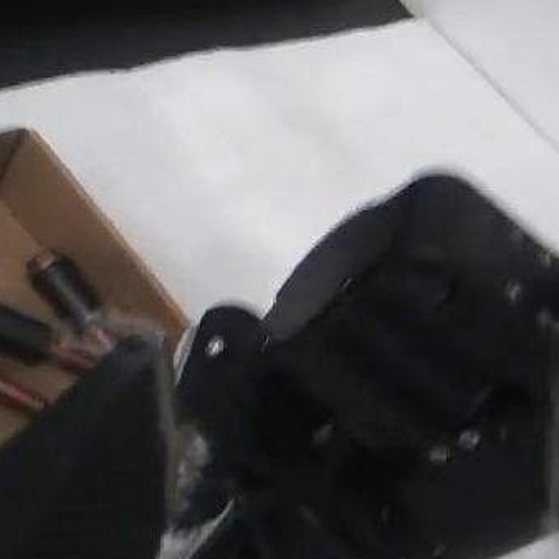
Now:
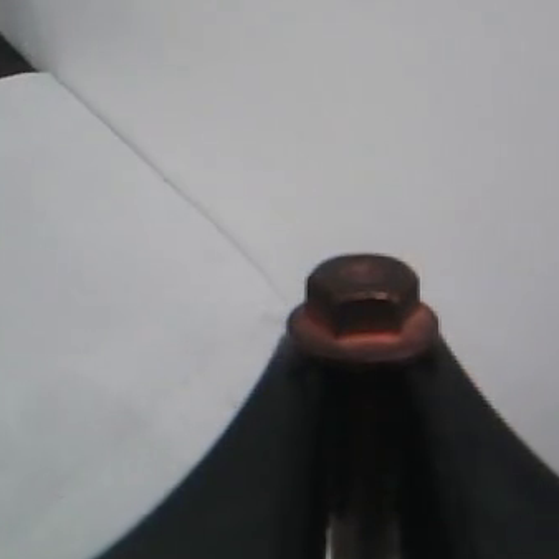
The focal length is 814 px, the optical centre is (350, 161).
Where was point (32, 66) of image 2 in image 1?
[411, 13]
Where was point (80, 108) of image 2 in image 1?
[449, 55]
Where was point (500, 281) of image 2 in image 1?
out of view
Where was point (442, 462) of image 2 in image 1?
on the gripper
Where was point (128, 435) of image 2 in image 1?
hidden
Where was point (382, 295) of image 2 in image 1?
moved
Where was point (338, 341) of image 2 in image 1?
moved
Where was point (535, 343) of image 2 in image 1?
out of view
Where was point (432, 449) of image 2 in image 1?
on the gripper
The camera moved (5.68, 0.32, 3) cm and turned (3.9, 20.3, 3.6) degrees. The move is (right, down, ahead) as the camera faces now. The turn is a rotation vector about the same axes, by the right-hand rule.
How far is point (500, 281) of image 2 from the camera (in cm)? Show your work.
In image 1: out of view, so can't triangulate
Estimated depth ≈ 65.8 cm
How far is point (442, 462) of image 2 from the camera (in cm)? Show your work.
In image 1: it moves with the camera, so can't triangulate
Estimated depth ≈ 8.1 cm
